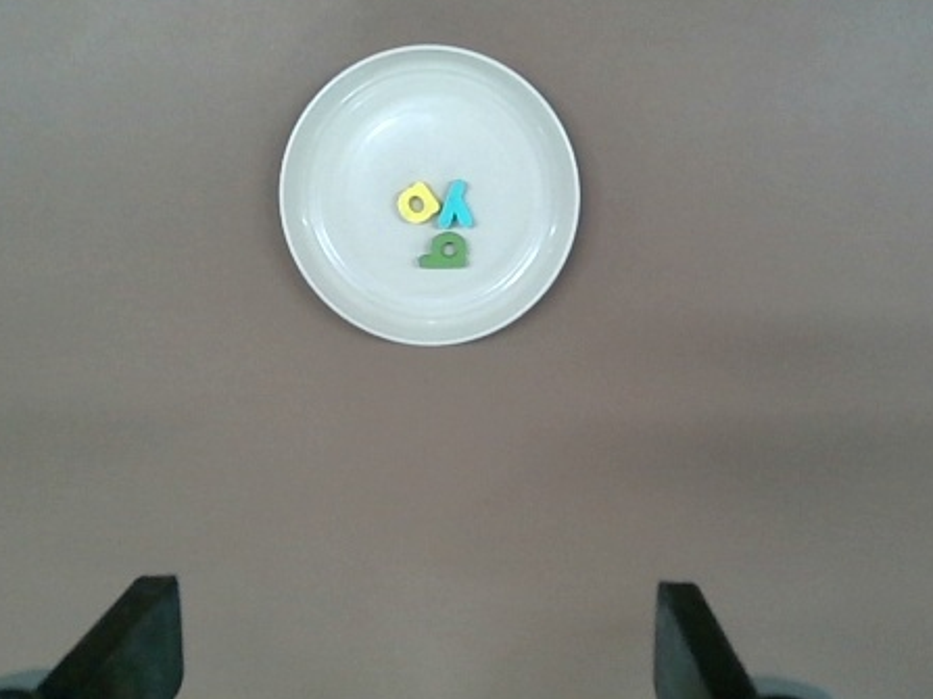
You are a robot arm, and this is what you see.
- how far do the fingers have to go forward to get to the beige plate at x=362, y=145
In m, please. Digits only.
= 0.40
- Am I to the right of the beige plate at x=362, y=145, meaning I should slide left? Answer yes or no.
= Yes.
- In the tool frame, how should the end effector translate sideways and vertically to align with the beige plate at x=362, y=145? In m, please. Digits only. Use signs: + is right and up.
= -0.06, 0.12
